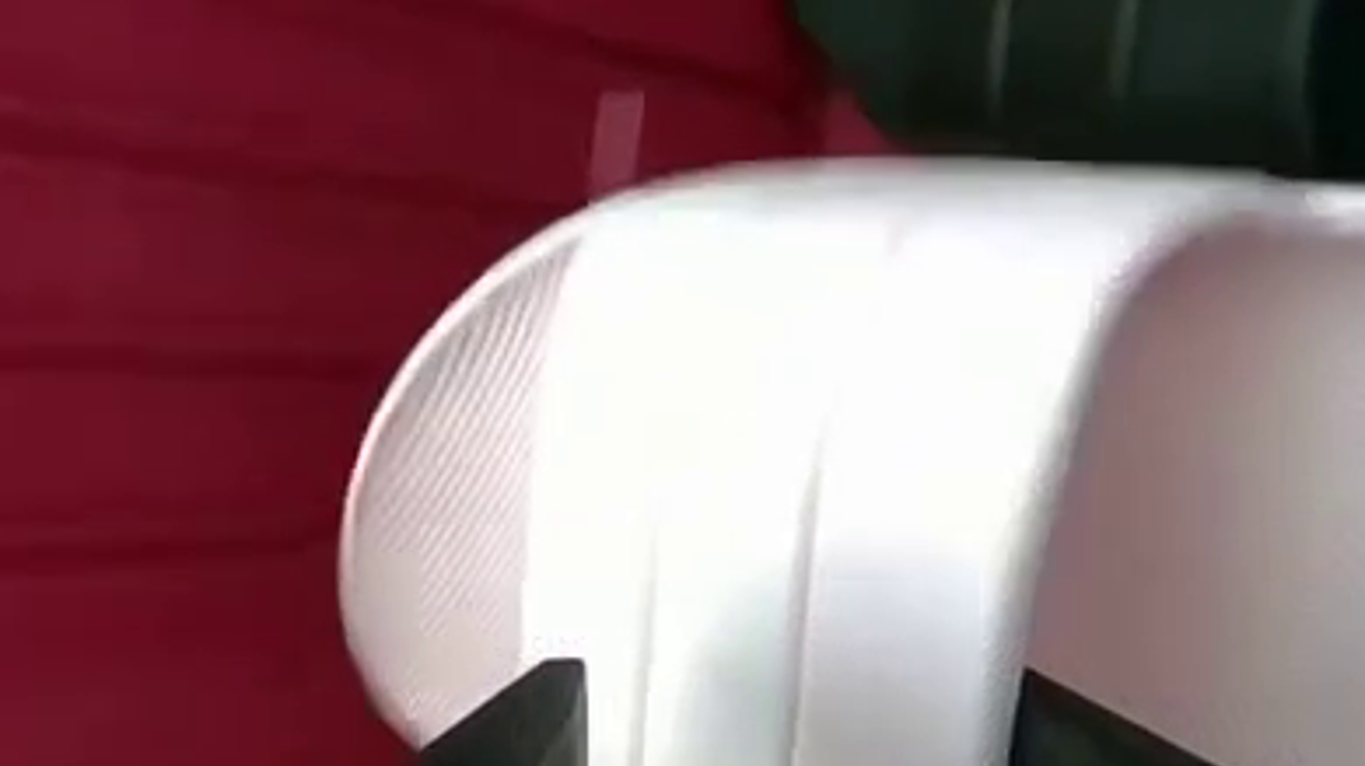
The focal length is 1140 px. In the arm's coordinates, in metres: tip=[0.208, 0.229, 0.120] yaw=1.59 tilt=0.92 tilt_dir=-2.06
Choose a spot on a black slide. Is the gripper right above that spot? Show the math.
Black slide: pixel (1349, 15)
Going straight down, the gripper lands at: (803, 685)
Gap right in the picture ≈ 0.030 m
Gap up in the picture ≈ 0.080 m
Picture right, in the arm's axes = (cos(yaw), sin(yaw)) = (cos(1.59), sin(1.59)) = (-0.019, 1.000)
Picture up, in the arm's axes = (-sin(yaw), cos(yaw)) = (-1.000, -0.019)
Move = gap right * picture right + gap up * picture up = 0.030 * (-0.019, 1.000) + 0.080 * (-1.000, -0.019) = (-0.081, 0.028) m
Goal = tip + move = (0.208, 0.229) + (-0.081, 0.028) = (0.127, 0.257) m
Distance to move = sqrt((-0.081)^2 + 0.028^2) = 0.086 m
Lined up (within 0.02 m)? 0.086 >= 0.02, so no
